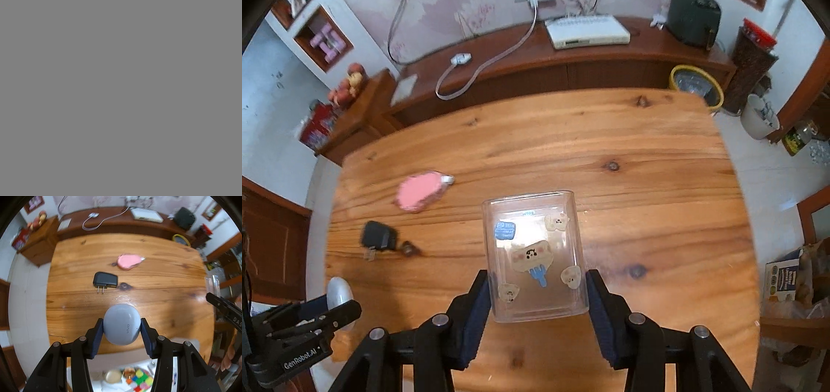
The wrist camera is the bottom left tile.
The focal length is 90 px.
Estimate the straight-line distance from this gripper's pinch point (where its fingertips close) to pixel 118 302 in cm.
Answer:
10.3

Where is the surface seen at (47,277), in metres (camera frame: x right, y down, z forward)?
(-0.897, -0.240, 0.839)

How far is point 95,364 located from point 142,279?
0.233 meters

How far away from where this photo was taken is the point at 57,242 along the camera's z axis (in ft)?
2.247

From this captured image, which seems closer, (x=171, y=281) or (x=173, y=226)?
(x=171, y=281)

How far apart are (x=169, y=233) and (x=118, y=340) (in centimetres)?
120.2

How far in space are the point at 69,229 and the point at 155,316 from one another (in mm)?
975

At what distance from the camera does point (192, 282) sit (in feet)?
0.907

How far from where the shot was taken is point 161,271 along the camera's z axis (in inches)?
10.39

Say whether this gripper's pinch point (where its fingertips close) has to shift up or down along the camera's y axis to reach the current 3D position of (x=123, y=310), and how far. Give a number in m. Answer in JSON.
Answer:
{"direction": "up", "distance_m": 0.020}

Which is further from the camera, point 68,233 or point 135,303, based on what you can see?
point 68,233

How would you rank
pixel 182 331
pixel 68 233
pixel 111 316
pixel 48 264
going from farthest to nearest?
pixel 48 264 > pixel 68 233 > pixel 182 331 > pixel 111 316

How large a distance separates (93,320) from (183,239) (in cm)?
130.5

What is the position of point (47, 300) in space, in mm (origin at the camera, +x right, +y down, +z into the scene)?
(-215, 9, 207)

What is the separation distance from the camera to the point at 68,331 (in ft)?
0.662

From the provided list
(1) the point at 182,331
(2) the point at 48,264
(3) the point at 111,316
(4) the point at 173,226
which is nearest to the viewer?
(3) the point at 111,316

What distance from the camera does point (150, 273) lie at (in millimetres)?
257

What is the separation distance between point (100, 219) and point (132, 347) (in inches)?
39.12

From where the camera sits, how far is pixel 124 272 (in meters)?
0.248

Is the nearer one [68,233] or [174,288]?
[174,288]

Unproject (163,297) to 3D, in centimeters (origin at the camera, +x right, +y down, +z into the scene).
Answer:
(12.2, 0.3, 24.9)

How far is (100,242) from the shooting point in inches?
10.16

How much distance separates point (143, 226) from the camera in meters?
0.730

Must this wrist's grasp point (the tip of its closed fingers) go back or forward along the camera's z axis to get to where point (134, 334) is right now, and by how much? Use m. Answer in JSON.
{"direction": "back", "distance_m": 0.033}

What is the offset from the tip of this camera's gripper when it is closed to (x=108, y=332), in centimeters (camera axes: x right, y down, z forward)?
(-1.4, 0.6, -3.2)

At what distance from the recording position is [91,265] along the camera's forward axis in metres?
0.240

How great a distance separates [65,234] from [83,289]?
2.867ft
